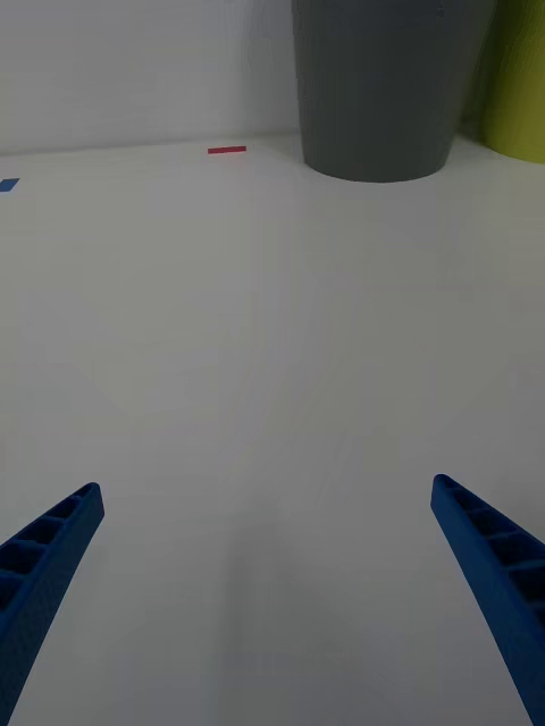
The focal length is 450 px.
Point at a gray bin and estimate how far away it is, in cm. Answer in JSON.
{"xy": [368, 89], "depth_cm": 38.5}
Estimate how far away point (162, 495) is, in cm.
19.6
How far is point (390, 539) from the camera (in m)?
0.18
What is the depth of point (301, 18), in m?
0.39
